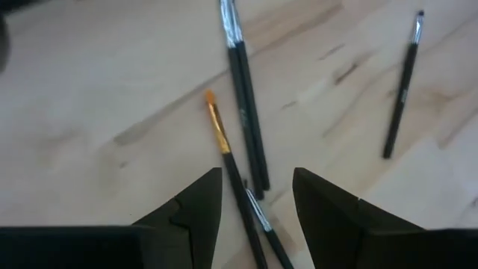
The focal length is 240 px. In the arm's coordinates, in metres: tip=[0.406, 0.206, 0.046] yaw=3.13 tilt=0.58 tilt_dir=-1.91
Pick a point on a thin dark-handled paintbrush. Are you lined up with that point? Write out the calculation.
Thin dark-handled paintbrush: at (231, 167)
Where the gripper would land: (240, 181)
Offset right in the picture: about -0.006 m
Offset up in the picture: about 0.008 m
Picture right, in the arm's axes = (cos(yaw), sin(yaw)) = (cos(3.13), sin(3.13)) = (-1.000, 0.012)
Picture up, in the arm's axes = (-sin(yaw), cos(yaw)) = (-0.012, -1.000)
Move = offset right * picture right + offset up * picture up = -0.006 * (-1.000, 0.012) + 0.008 * (-0.012, -1.000) = (0.006, -0.008) m
Goal = tip + move = (0.406, 0.206) + (0.006, -0.008) = (0.412, 0.198) m
Length of the move = sqrt(0.006^2 + (-0.008)^2) = 0.010 m
Lined up (within 0.02 m)? 0.010 < 0.02, so yes
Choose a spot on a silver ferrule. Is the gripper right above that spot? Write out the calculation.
Silver ferrule: at (256, 208)
Where the gripper would land: (240, 181)
Offset right in the picture: about 0.011 m
Offset up in the picture: about -0.018 m
Picture right, in the arm's axes = (cos(yaw), sin(yaw)) = (cos(3.13), sin(3.13)) = (-1.000, 0.012)
Picture up, in the arm's axes = (-sin(yaw), cos(yaw)) = (-0.012, -1.000)
Move = offset right * picture right + offset up * picture up = 0.011 * (-1.000, 0.012) + (-0.018) * (-0.012, -1.000) = (-0.011, 0.018) m
Goal = tip + move = (0.406, 0.206) + (-0.011, 0.018) = (0.395, 0.224) m
Length of the move = sqrt((-0.011)^2 + 0.018^2) = 0.021 m
Lined up (within 0.02 m)? 0.021 >= 0.02, so no
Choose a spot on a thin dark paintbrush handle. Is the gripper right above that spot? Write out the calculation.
Thin dark paintbrush handle: at (408, 63)
Where the gripper would land: (240, 181)
Offset right in the picture: about 0.147 m
Offset up in the picture: about 0.098 m
Picture right, in the arm's axes = (cos(yaw), sin(yaw)) = (cos(3.13), sin(3.13)) = (-1.000, 0.012)
Picture up, in the arm's axes = (-sin(yaw), cos(yaw)) = (-0.012, -1.000)
Move = offset right * picture right + offset up * picture up = 0.147 * (-1.000, 0.012) + 0.098 * (-0.012, -1.000) = (-0.148, -0.096) m
Goal = tip + move = (0.406, 0.206) + (-0.148, -0.096) = (0.258, 0.110) m
Length of the move = sqrt((-0.148)^2 + (-0.096)^2) = 0.176 m
Lined up (within 0.02 m)? 0.176 >= 0.02, so no
